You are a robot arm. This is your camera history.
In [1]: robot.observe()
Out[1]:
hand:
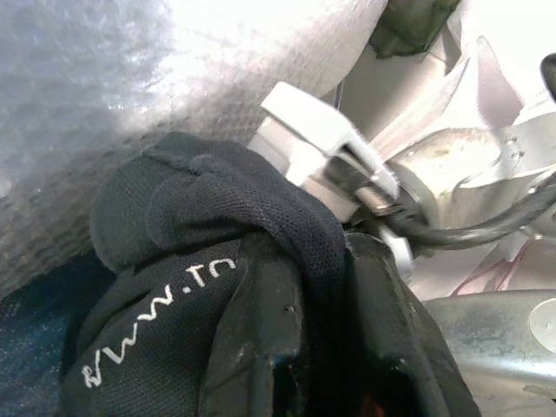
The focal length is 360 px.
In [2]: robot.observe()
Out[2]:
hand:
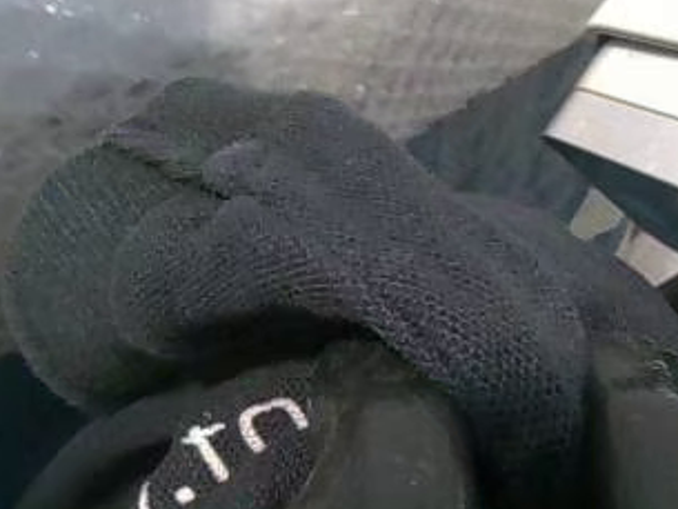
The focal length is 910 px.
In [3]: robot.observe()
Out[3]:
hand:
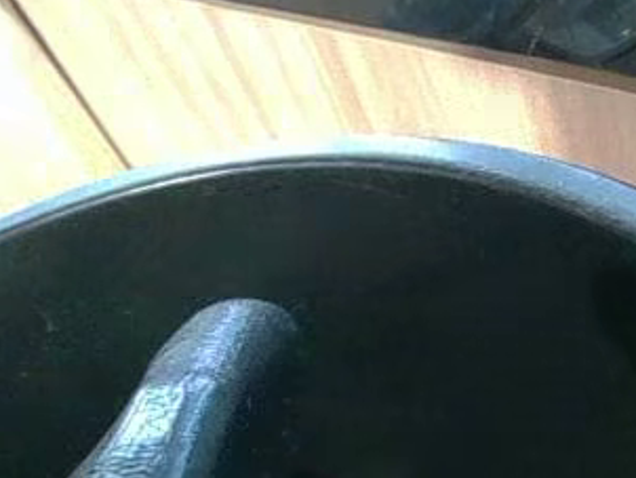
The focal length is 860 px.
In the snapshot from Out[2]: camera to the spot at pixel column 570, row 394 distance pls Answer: 7.6 centimetres
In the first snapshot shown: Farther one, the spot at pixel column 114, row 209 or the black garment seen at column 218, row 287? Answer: the spot at pixel column 114, row 209
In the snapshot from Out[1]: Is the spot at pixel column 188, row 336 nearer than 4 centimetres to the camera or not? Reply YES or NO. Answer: NO
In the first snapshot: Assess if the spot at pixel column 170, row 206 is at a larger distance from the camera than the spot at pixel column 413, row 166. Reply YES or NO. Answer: NO
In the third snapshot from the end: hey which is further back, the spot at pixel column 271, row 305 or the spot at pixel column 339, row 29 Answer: the spot at pixel column 339, row 29
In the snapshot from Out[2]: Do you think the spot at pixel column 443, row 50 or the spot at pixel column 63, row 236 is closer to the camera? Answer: the spot at pixel column 63, row 236
